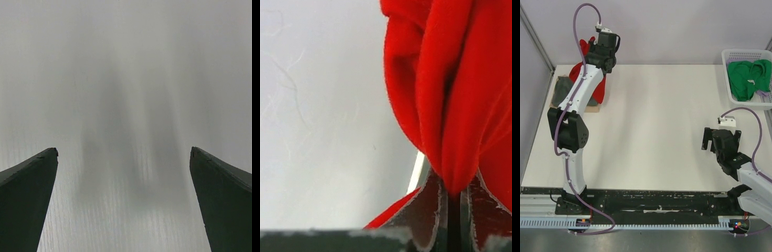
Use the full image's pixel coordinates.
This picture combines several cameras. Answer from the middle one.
Operator: When you look at this picture and think about how far things are from the camera, which would you say is nearer, the spot at (264, 134) or the spot at (445, 15)?
Robot: spot at (445, 15)
Operator: So how far away from us is the spot at (464, 212) in this picture in mm? Digits only.
Robot: 85
Operator: Which object lies further away from the lens, the spot at (380, 53) or the spot at (296, 35)?
Robot: spot at (380, 53)
Operator: Depth reading at the spot at (441, 12) in mm? Digits only.
Robot: 102
Operator: Camera-to-spot at (493, 209) range in mm? Digits only.
Robot: 85
